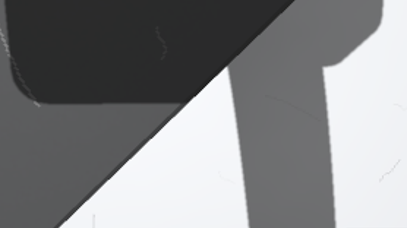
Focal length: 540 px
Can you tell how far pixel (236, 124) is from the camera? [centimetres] I'd say 11.3 cm.
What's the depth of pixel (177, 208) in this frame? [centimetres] I'd say 11.5 cm.
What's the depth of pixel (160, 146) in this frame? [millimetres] The depth is 111 mm.
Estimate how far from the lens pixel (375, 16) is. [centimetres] 11.2 cm or so.
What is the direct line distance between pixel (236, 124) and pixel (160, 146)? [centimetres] About 1.6 cm apart.
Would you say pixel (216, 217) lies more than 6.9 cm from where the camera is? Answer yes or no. yes
